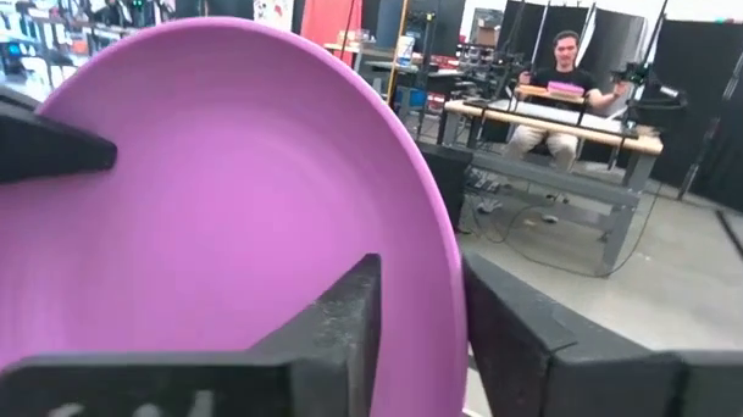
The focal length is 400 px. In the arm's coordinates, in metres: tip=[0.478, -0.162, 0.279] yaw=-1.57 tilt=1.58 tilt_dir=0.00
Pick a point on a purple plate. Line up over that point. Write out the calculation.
Purple plate: at (168, 253)
Where the gripper would land: (411, 360)
Offset right in the picture ~ -0.102 m
Offset up in the picture ~ 0.056 m
Picture right, in the arm's axes = (cos(yaw), sin(yaw)) = (cos(-1.57), sin(-1.57)) = (0.001, -1.000)
Picture up, in the arm's axes = (-sin(yaw), cos(yaw)) = (1.000, 0.001)
Move = offset right * picture right + offset up * picture up = -0.102 * (0.001, -1.000) + 0.056 * (1.000, 0.001) = (0.056, 0.102) m
Target = tip + move = (0.478, -0.162) + (0.056, 0.102) = (0.534, -0.060) m
Length of the move = sqrt(0.056**2 + 0.102**2) = 0.116 m
Lined up to begin with (within 0.02 m)? 0.116 >= 0.02, so no
